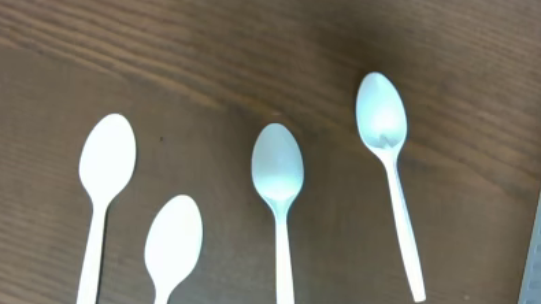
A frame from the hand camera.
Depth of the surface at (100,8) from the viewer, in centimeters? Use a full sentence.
Measured from the camera, the surface at (100,8) is 35.5 centimeters away.
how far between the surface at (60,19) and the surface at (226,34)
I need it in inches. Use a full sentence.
The distance from the surface at (60,19) to the surface at (226,34) is 4.9 inches.
